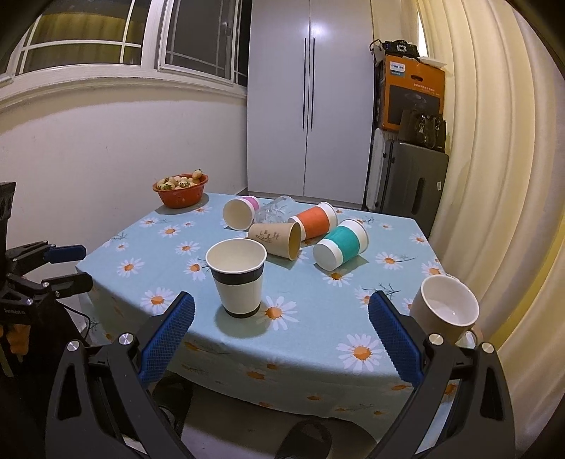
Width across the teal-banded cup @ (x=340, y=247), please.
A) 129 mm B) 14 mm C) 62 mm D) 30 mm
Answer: C) 62 mm
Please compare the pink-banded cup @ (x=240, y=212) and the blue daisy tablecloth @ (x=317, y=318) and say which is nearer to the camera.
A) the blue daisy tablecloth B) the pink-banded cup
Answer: A) the blue daisy tablecloth
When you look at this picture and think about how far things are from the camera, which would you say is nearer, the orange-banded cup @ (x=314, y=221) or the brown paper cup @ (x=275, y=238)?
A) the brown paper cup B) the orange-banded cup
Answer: A) the brown paper cup
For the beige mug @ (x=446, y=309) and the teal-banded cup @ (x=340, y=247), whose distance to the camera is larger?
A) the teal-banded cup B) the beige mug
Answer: A) the teal-banded cup
